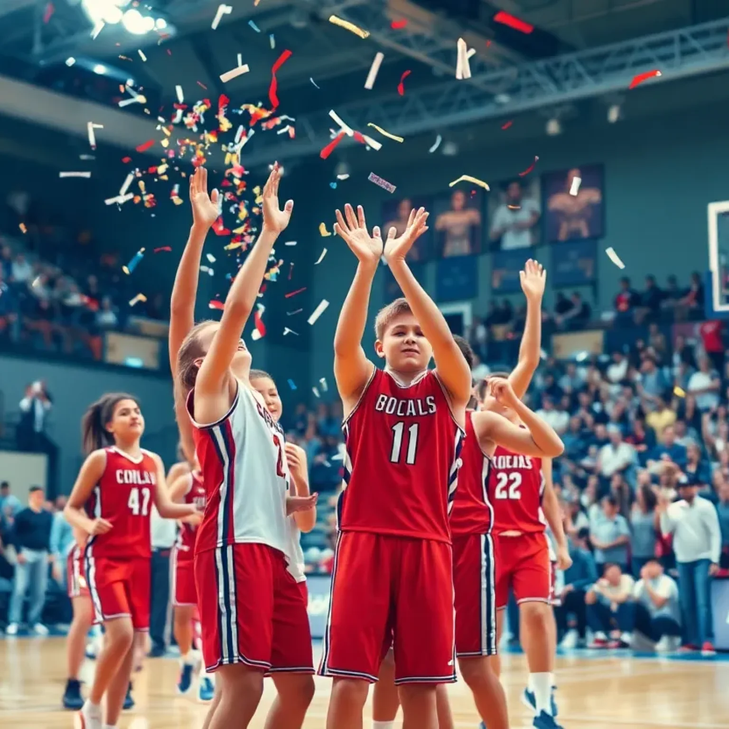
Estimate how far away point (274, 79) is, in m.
6.305
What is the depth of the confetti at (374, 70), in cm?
768.8
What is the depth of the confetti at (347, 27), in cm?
734.4
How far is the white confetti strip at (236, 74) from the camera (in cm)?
592.8
